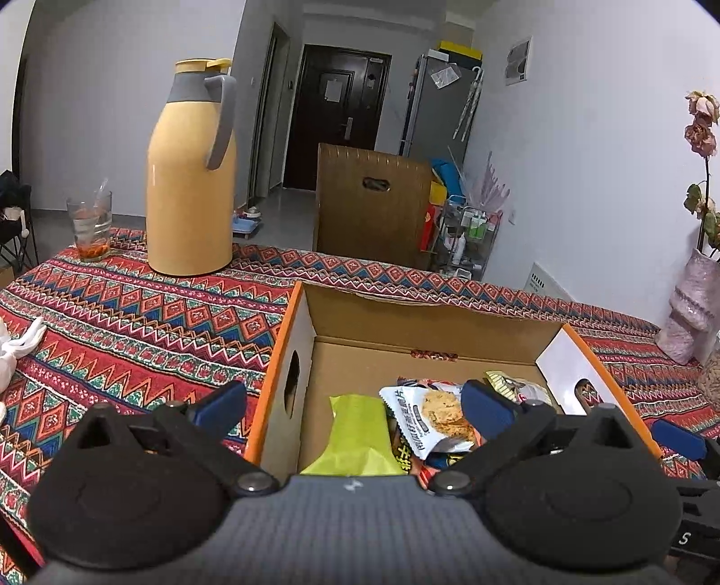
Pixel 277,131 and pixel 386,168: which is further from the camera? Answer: pixel 277,131
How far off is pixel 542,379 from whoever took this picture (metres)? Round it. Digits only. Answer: 0.37
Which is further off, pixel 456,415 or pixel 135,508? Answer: pixel 456,415
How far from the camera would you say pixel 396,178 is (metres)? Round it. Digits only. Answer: 1.06
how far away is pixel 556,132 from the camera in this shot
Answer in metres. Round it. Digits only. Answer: 1.27
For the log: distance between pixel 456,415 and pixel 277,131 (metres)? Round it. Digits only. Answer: 4.32
